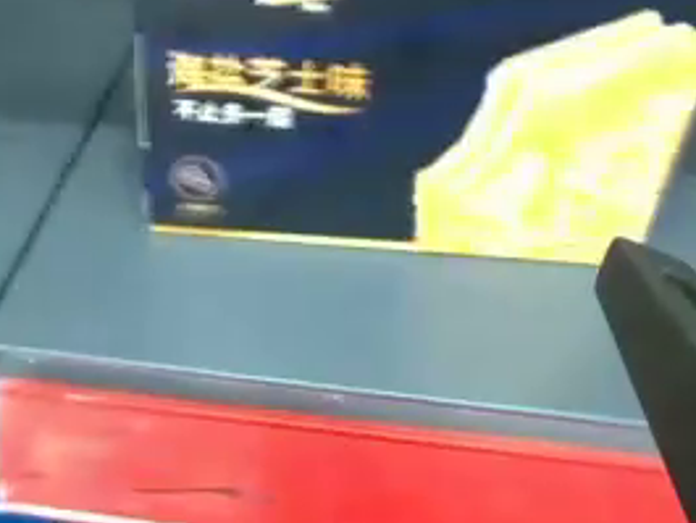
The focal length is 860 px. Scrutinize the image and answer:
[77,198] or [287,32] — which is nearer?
[287,32]

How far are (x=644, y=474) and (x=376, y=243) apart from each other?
0.104 meters

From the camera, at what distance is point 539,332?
0.262m

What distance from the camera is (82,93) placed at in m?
0.355

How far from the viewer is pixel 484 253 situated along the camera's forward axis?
286mm

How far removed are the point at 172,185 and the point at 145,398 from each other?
0.241ft

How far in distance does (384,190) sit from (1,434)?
0.447 ft

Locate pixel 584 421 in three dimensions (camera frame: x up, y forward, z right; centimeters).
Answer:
(-4.2, 23.6, 6.1)

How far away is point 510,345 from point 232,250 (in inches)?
3.58

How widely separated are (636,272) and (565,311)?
0.151 m

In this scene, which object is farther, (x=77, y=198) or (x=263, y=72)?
(x=77, y=198)

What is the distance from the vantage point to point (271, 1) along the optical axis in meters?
0.236

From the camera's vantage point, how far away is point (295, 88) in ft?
0.824

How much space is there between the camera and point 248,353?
0.795 ft

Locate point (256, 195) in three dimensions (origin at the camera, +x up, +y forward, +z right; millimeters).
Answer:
(21, 273, -30)

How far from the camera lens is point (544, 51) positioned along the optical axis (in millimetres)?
244

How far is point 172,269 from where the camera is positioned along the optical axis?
268 millimetres

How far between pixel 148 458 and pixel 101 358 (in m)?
0.031

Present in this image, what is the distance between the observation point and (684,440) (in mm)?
109

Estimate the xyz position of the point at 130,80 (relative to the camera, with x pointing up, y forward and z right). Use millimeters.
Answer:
(79, 368, -96)

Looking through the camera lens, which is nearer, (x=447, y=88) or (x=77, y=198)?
(x=447, y=88)
